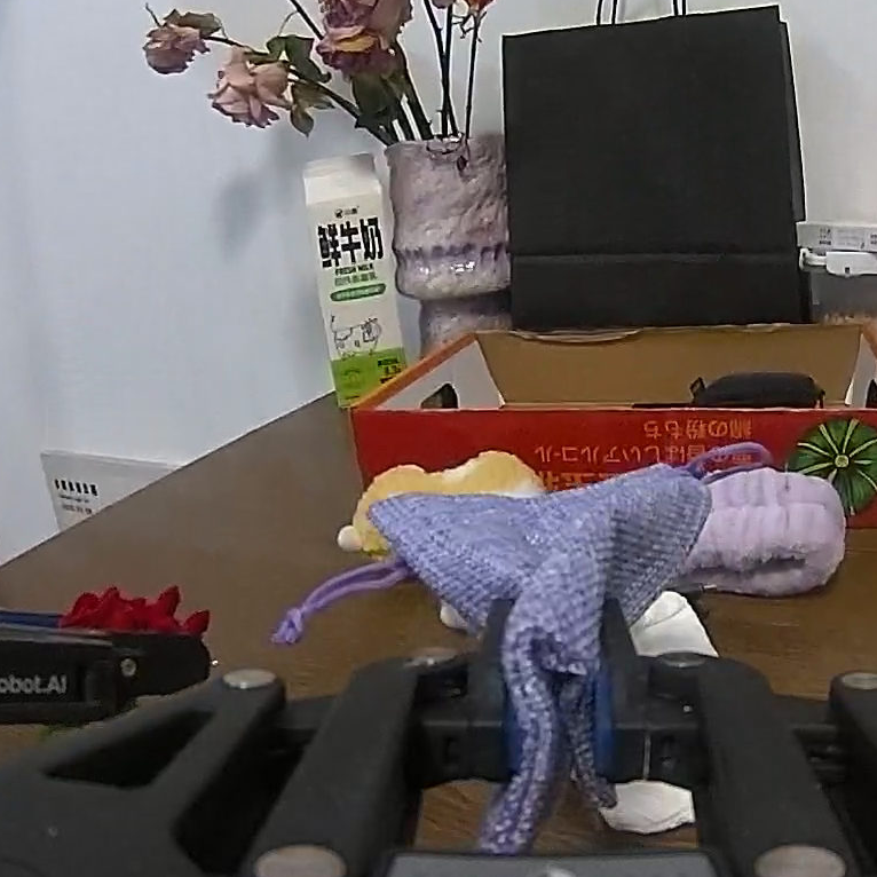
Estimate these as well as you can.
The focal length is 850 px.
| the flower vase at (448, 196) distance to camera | 73.9 cm. |
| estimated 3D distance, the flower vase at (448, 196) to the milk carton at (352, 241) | 9.8 cm. |
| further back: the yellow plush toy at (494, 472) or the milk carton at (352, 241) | The milk carton. |
